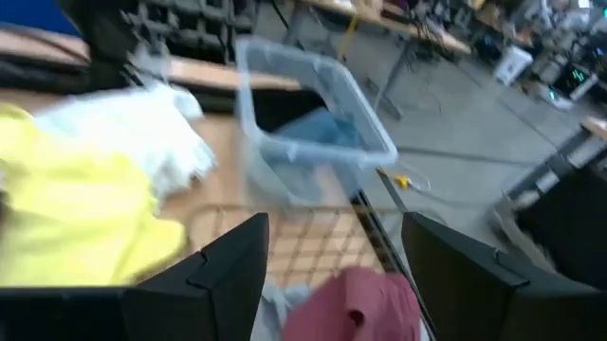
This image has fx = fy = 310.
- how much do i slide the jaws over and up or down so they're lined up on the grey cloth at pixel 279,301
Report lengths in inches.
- left: 1.4 inches; down: 6.4 inches
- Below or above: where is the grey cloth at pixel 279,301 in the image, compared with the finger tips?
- below
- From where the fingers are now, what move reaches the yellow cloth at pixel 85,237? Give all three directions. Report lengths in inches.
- left: 7.6 inches; down: 3.3 inches; forward: 4.8 inches
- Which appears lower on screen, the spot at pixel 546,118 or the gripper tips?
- the gripper tips
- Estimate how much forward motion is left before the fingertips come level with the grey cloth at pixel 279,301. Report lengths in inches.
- 5.3 inches
